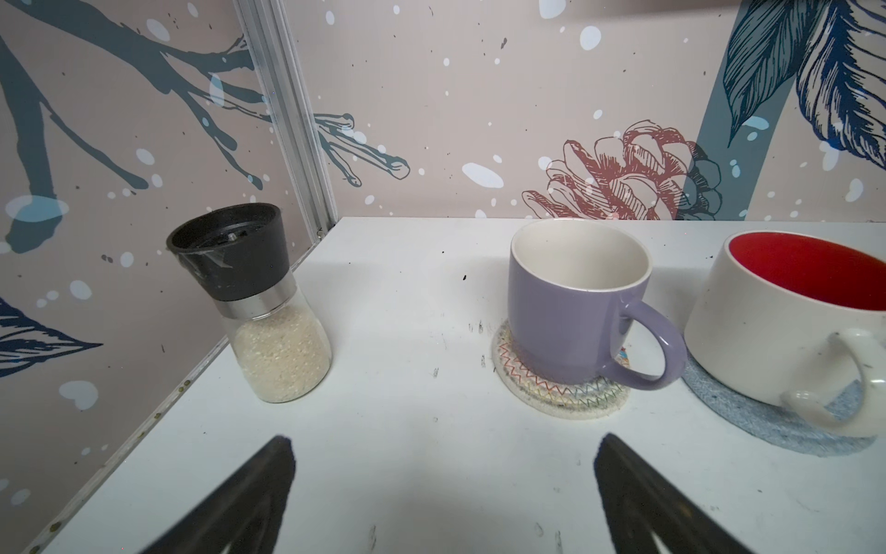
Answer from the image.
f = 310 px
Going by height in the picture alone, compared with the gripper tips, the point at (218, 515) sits lower.
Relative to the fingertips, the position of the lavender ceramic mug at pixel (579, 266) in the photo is higher.
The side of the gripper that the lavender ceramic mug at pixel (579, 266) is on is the right.
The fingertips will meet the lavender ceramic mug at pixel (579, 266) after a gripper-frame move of 110 mm right, 20 mm down and 159 mm forward.
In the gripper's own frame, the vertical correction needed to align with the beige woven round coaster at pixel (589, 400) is 86 mm down.
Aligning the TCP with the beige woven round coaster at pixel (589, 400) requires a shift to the right.
